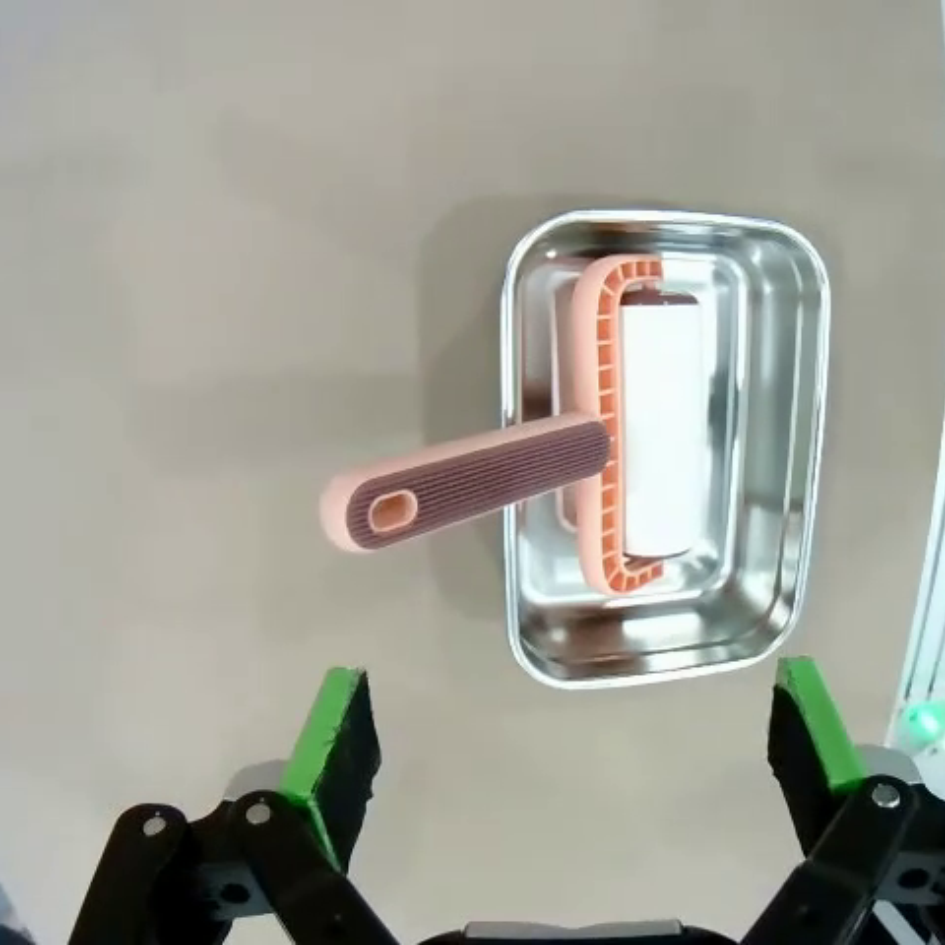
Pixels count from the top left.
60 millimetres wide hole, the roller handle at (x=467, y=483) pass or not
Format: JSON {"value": true}
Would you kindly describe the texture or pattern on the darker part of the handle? Fine parallel ridges along its length
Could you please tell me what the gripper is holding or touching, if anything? The gripper is open and does not appear to be holding or touching anything.
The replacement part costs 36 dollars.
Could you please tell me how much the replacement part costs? 36 dollars
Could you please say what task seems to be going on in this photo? Possibly picking up or placing a roller
